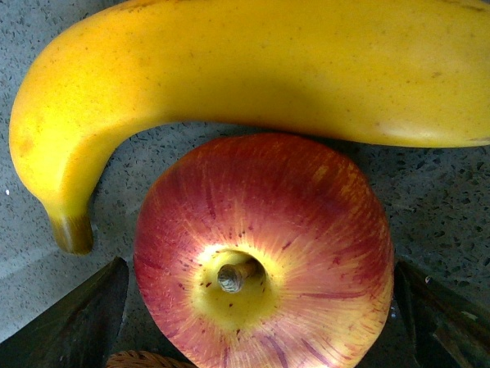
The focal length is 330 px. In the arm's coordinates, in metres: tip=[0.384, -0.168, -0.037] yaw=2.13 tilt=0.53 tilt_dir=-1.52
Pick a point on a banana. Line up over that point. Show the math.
Banana: pixel (392, 73)
Where the gripper would land: (255, 270)
Gap right in the picture ≈ 0.031 m
Gap up in the picture ≈ 0.056 m
Picture right, in the arm's axes = (cos(yaw), sin(yaw)) = (cos(2.13), sin(2.13)) = (-0.531, 0.848)
Picture up, in the arm's axes = (-sin(yaw), cos(yaw)) = (-0.848, -0.531)
Move = gap right × picture right + gap up × picture up = 0.031 × (-0.531, 0.848) + 0.056 × (-0.848, -0.531) = (-0.064, -0.003) m
New position = tip + move = (0.384, -0.168) + (-0.064, -0.003) = (0.320, -0.171) m
Length of the move = √((-0.064)² + (-0.003)²) = 0.064 m
Lined up already (within 0.02 m)? 0.064 ≥ 0.02, so no
